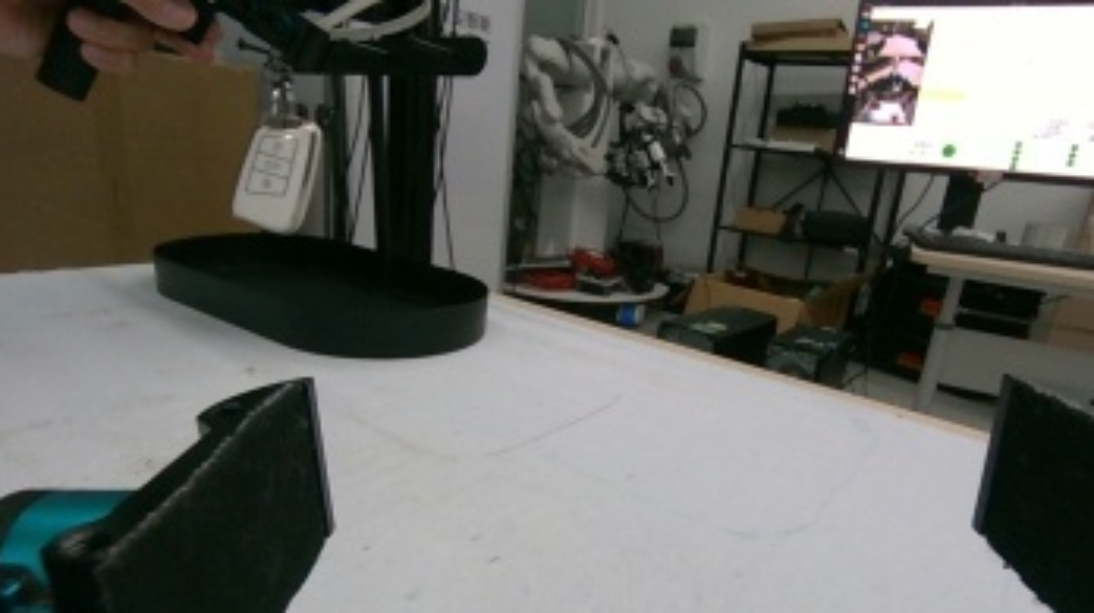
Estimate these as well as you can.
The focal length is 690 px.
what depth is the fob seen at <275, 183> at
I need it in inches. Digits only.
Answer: 15
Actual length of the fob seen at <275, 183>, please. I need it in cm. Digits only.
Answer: 6
